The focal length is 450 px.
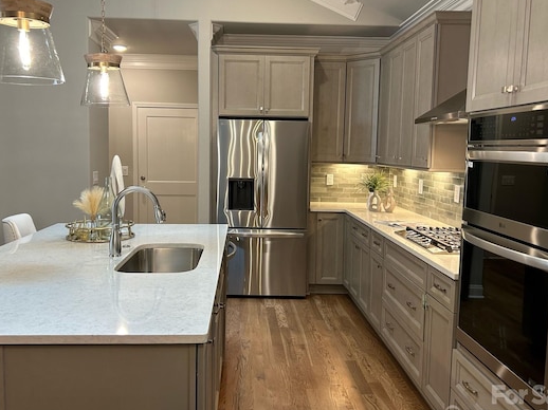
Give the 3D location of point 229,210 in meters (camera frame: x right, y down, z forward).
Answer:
(-0.44, 0.06, 4.40)

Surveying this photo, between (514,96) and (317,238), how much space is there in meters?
3.01

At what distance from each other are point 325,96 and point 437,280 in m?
2.72

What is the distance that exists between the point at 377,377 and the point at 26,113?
146 inches

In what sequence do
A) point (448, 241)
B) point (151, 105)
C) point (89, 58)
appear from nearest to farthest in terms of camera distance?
point (89, 58)
point (448, 241)
point (151, 105)

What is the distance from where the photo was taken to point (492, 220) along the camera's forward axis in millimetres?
1904

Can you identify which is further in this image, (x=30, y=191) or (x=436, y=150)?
(x=30, y=191)

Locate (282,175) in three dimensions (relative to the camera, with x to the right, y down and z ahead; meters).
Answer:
(0.09, -0.28, 4.38)

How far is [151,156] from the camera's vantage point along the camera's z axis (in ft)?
20.1

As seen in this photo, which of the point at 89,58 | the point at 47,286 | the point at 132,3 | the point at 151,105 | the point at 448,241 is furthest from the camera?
the point at 151,105

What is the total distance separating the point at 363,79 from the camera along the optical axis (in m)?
4.54

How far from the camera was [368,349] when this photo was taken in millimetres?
3450

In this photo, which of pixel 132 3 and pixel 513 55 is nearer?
pixel 513 55

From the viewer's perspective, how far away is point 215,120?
4404 mm

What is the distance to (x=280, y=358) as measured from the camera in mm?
3239

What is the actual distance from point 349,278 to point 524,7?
312 centimetres

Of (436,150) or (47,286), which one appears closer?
(47,286)

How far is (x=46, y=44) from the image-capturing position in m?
1.69

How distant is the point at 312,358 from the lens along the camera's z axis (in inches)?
128

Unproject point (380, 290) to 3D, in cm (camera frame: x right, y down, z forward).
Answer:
(81, 65, 347)

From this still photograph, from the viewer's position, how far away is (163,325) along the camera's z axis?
1386 millimetres

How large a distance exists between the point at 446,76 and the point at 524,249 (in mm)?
1824

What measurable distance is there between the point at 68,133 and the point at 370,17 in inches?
120
